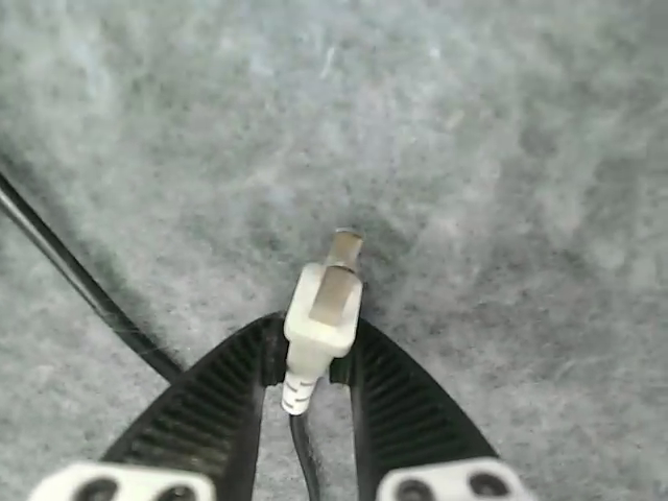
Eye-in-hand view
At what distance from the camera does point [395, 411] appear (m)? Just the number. 0.092
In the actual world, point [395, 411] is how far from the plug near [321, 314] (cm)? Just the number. 2.5
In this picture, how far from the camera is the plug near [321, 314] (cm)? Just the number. 10.2
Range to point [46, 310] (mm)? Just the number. 117
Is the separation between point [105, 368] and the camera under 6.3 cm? no
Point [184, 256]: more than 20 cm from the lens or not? no
